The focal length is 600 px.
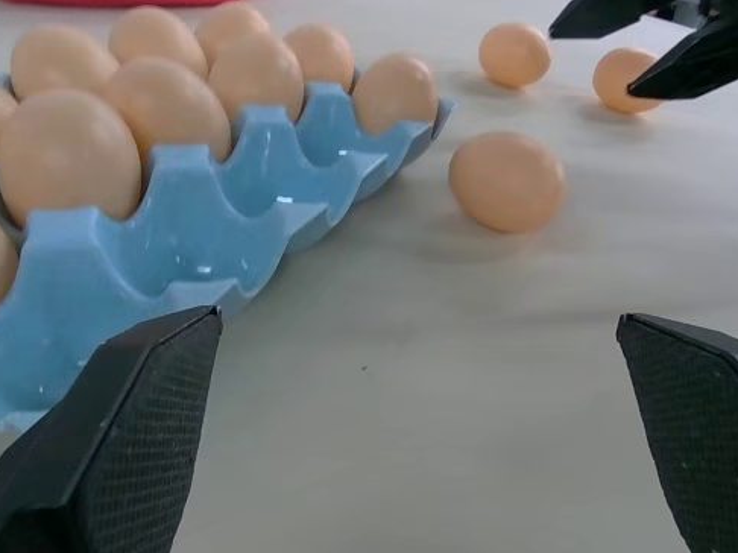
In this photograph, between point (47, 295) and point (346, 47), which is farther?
point (346, 47)

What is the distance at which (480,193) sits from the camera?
239 millimetres

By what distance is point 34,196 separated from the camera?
6.52 inches

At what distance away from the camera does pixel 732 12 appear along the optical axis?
0.268 metres

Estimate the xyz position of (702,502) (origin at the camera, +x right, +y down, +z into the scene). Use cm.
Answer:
(4.3, 2.9, 7.6)

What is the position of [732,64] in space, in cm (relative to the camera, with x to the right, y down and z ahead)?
(17.1, -10.0, 27.8)

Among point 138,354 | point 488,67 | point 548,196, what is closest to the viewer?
point 138,354

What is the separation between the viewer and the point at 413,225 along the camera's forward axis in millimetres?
248

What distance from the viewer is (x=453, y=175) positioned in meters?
0.247

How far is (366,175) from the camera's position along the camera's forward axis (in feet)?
0.682

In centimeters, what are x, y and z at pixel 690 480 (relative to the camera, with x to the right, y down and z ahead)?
(4.3, 2.8, 7.9)

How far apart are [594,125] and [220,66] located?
0.236 metres

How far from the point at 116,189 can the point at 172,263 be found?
1.04 inches

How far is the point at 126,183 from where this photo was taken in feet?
0.582

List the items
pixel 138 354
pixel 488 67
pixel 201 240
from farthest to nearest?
pixel 488 67
pixel 201 240
pixel 138 354

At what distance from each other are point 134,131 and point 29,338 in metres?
0.078

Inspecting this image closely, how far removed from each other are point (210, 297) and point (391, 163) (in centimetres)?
11.0

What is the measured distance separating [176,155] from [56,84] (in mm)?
63

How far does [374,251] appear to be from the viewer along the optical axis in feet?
0.751

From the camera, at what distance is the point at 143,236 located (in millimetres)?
176

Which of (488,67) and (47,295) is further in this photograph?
(488,67)

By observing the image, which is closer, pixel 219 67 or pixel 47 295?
pixel 47 295

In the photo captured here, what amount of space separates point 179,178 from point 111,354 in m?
0.121
